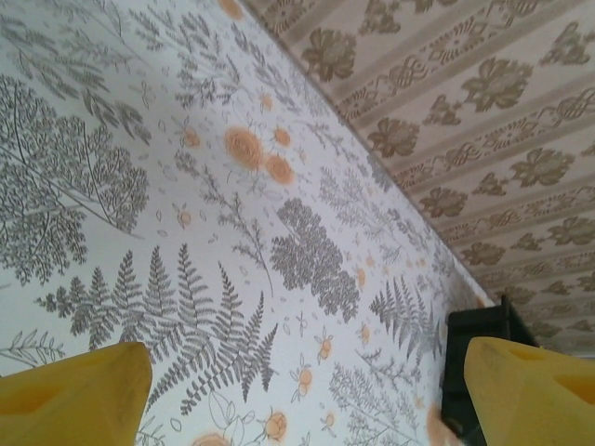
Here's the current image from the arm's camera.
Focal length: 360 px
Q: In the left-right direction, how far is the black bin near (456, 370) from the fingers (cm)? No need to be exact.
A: Right by 19 cm.
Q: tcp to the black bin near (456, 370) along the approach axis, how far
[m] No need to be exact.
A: 0.25 m.
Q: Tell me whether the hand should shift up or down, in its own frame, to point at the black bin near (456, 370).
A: Down.
